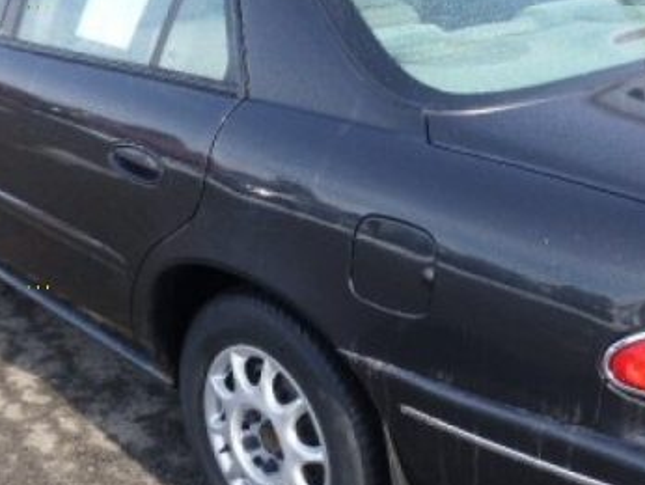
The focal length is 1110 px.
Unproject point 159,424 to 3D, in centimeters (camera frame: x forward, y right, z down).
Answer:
(325, -46, 52)

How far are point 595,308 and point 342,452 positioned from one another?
2.34ft

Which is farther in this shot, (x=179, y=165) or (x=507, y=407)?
(x=179, y=165)

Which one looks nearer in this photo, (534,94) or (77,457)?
(534,94)

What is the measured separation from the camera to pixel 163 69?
2.64 meters

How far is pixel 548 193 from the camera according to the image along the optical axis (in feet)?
6.28

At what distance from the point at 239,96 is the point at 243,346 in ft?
1.80

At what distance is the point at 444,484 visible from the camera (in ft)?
6.92

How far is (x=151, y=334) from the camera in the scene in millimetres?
2800

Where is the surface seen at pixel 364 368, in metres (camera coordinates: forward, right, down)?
(2.17, 0.08, 0.24)

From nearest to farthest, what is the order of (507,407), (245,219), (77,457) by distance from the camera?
(507,407) → (245,219) → (77,457)

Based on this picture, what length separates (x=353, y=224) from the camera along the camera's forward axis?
2.13 meters

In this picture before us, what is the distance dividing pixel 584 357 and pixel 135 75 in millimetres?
1373

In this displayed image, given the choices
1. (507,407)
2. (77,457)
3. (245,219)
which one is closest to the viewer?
(507,407)

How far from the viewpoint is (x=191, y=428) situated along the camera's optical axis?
2760mm

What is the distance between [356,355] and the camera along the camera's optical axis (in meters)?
2.17

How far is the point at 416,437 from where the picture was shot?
2119 mm

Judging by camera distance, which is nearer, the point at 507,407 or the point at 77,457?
the point at 507,407

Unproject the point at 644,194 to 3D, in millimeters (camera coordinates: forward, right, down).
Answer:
(1852, 546, -80)

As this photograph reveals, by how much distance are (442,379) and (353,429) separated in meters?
0.31

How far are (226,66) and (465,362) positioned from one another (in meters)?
0.92

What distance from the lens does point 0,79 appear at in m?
3.10

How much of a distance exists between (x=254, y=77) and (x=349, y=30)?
0.24 m
